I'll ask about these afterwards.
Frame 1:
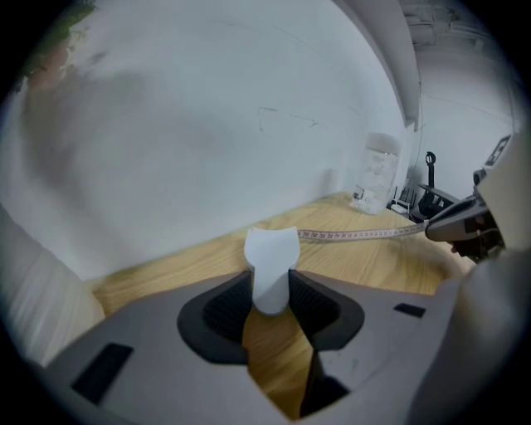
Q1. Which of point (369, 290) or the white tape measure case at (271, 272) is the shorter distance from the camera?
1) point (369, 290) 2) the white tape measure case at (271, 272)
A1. 1

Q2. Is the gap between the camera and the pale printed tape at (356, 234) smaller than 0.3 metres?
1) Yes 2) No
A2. 1

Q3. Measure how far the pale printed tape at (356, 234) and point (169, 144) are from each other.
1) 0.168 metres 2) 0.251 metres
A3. 2

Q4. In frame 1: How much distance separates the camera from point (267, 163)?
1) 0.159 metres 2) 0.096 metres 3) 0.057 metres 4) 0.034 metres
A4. 1

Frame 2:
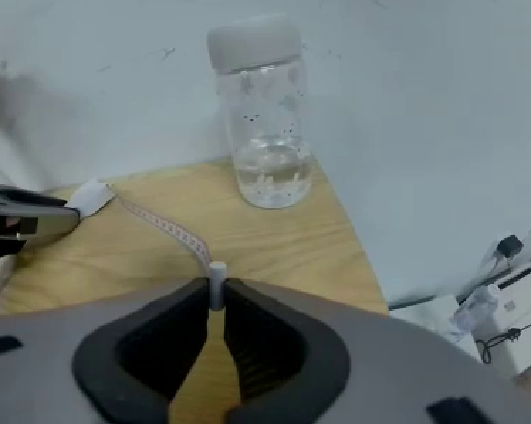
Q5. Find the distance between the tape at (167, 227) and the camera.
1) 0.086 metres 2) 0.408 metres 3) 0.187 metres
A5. 3

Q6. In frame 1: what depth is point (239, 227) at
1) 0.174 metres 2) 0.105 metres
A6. 1

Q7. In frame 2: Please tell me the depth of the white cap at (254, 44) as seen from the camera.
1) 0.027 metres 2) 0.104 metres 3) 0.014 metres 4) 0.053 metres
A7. 2

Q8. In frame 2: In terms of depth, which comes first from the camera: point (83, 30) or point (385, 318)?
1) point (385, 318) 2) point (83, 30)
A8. 1

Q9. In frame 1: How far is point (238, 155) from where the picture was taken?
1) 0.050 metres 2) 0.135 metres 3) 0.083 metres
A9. 2

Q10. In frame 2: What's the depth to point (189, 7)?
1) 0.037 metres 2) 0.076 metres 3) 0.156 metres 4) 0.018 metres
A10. 3

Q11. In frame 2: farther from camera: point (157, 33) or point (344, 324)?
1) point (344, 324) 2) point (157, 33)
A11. 2

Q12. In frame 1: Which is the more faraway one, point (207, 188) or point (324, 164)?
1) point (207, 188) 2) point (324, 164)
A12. 2

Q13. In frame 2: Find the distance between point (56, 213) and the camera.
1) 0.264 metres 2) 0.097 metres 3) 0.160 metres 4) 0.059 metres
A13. 3

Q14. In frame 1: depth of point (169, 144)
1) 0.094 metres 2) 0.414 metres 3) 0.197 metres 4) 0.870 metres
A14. 1

